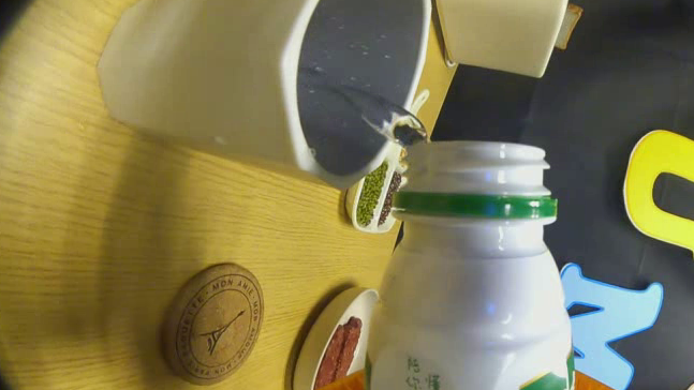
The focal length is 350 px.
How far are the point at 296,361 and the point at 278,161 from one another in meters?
0.294

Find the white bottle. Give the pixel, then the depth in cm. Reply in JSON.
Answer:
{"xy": [470, 342], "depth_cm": 6.5}

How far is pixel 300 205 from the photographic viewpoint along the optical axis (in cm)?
28.1

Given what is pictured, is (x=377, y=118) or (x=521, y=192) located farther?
(x=377, y=118)

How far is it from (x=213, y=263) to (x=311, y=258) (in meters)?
0.123

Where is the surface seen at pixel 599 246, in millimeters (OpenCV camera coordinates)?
(527, 123, 598)

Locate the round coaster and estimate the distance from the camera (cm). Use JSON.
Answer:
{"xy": [213, 323], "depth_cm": 19.4}

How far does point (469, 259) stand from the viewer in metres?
0.071

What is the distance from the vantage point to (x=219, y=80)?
0.223ft

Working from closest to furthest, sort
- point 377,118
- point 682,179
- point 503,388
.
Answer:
1. point 503,388
2. point 377,118
3. point 682,179

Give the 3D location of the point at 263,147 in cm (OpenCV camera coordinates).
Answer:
(-1.9, -1.2, 7.5)

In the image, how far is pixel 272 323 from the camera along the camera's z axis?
0.264 metres

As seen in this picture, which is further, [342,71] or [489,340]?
[342,71]

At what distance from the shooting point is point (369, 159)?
107 millimetres

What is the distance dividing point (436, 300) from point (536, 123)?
745mm

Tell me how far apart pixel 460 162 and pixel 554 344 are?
0.055 metres

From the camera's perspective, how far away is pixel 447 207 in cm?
7.3

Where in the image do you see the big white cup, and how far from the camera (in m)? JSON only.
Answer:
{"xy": [272, 58], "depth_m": 0.057}

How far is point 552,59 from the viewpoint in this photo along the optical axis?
26.53 inches

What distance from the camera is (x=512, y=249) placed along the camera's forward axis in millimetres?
70
